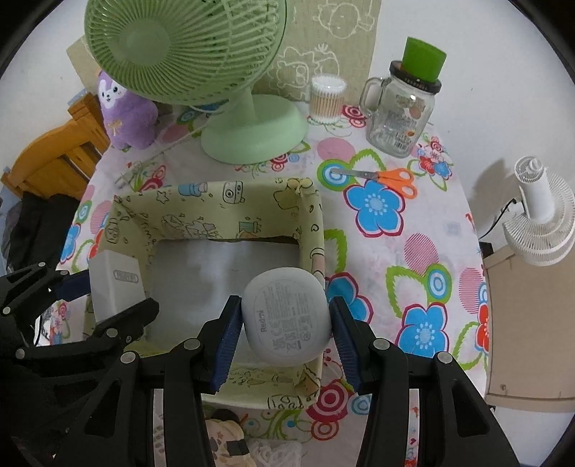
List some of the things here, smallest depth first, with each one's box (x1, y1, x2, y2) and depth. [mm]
- glass mason jar mug: [359, 61, 441, 158]; 208 mm
- cotton swab container: [310, 74, 347, 124]; 265 mm
- purple plush toy: [98, 71, 158, 149]; 268 mm
- orange scissors: [330, 168, 418, 199]; 279 mm

